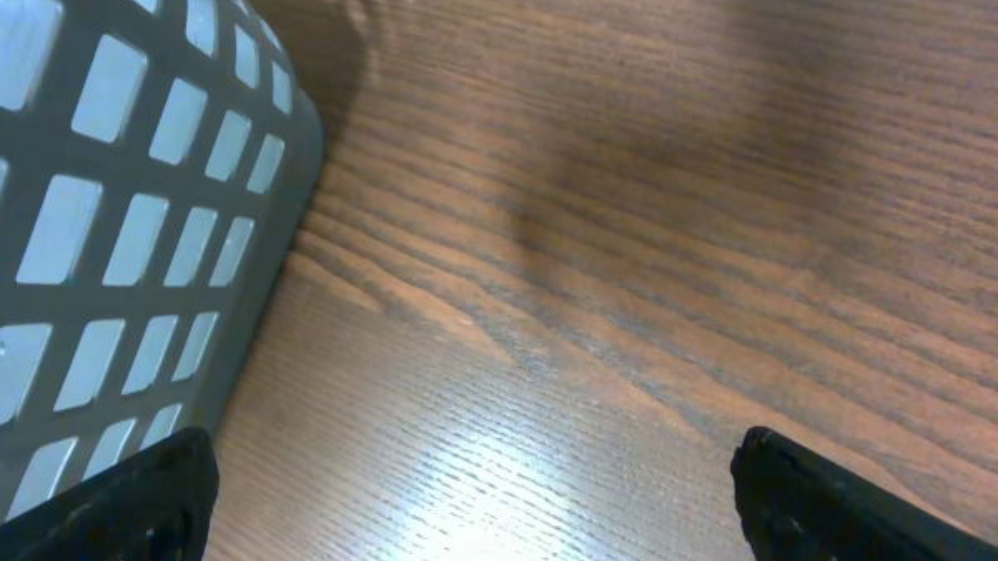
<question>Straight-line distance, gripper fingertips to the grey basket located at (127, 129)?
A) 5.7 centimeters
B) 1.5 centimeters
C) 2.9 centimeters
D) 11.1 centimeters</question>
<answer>D</answer>
